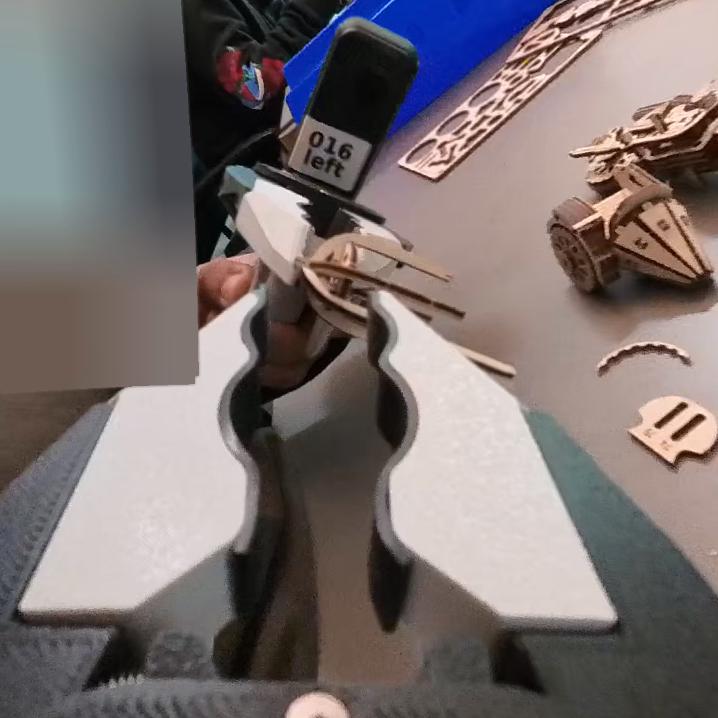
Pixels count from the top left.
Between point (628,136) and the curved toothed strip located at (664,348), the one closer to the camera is the curved toothed strip located at (664,348).
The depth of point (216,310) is 0.273 m.
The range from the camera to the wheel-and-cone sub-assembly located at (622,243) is 0.239 m.
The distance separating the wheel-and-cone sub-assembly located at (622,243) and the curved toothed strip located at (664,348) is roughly 0.047 m.
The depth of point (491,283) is 0.323 m.
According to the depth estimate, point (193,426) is 0.088 m from the camera.
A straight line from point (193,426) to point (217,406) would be 0.006 m long.
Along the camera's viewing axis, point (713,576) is 0.170 m out.
